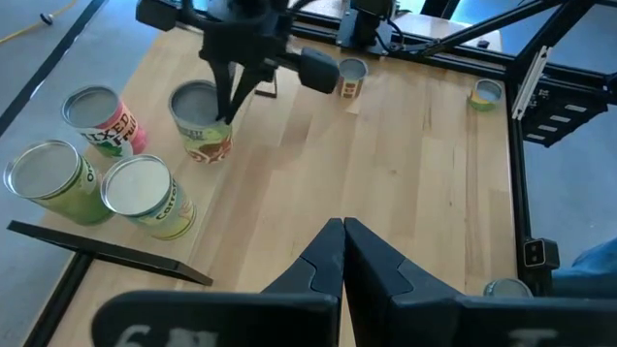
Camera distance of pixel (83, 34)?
~180.8cm
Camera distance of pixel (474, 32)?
~66.3cm
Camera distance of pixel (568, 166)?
~166.8cm
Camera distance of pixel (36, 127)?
~152.6cm
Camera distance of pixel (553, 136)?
~84.6cm
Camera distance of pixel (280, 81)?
~70.5cm
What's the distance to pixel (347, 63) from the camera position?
~66.5cm
